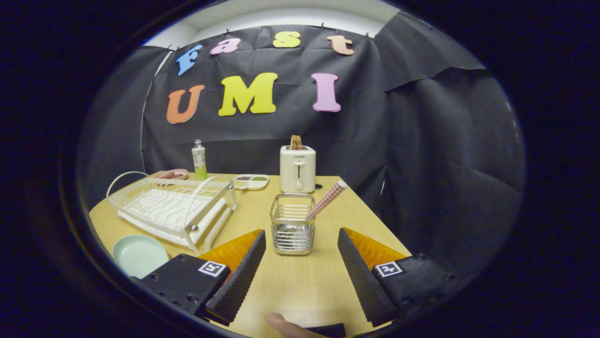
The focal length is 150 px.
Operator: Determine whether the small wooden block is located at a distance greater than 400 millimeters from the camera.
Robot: I can't find the small wooden block in this picture.
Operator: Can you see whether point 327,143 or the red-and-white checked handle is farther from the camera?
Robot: Point 327,143 is deeper.
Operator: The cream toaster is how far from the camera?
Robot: Depth: 493 millimeters.
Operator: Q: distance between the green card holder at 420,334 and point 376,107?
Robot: I can't spot any green card holder.
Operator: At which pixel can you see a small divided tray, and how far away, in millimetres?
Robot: 251,181, 614 millimeters
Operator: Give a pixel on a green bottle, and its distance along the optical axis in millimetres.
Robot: 199,160, 537 millimeters
